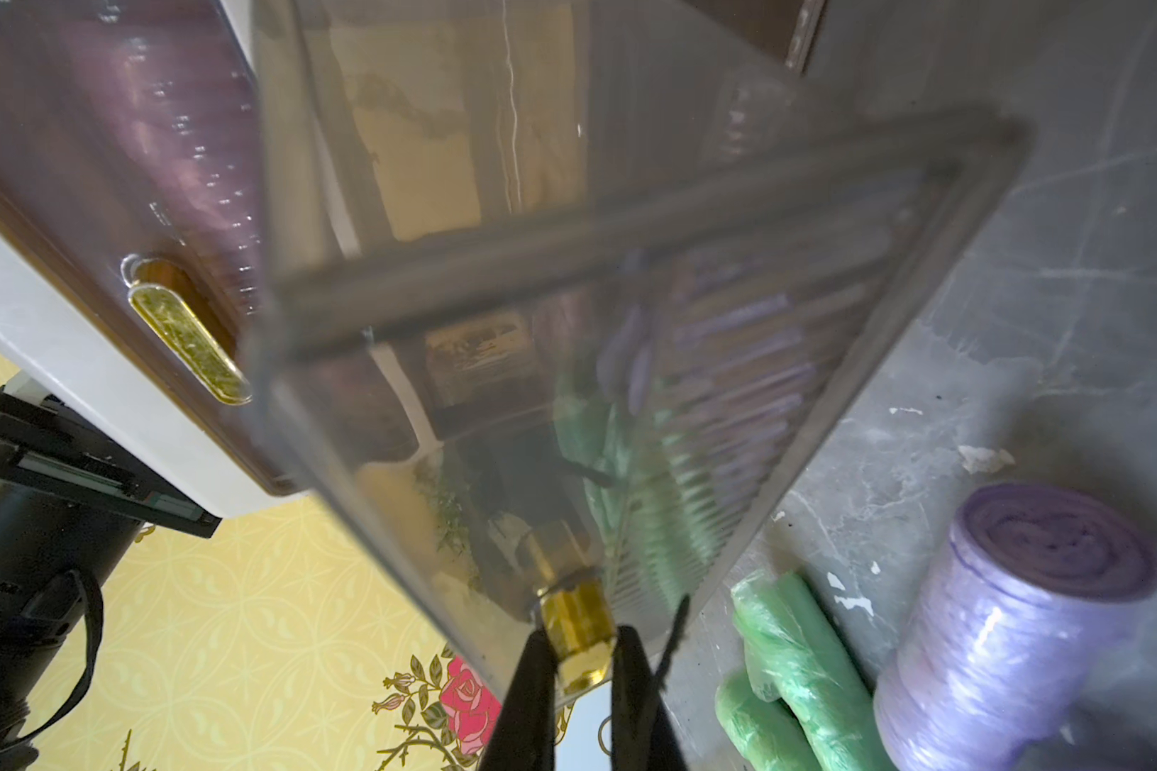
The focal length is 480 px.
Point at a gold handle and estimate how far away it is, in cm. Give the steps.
Pixel: (168, 299)
Endpoints: (169, 347), (212, 309)
Apparent span = √((212 - 169)² + (347 - 309)²) = 57 px
True span ≈ 1.8 cm
Distance = focal length × true span / apparent span = 480 × 1.8 / 57 = 15.2 cm
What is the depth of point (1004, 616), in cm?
10.7
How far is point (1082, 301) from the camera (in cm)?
10.8
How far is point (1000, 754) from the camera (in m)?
0.129
